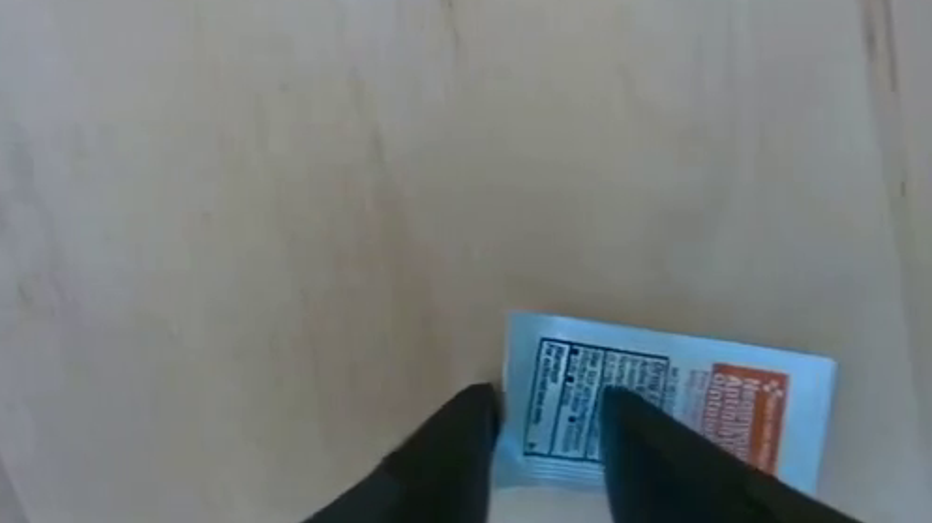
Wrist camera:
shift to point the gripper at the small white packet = 1.3 inches right, then 0.3 inches up.
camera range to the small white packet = 4.1 inches.
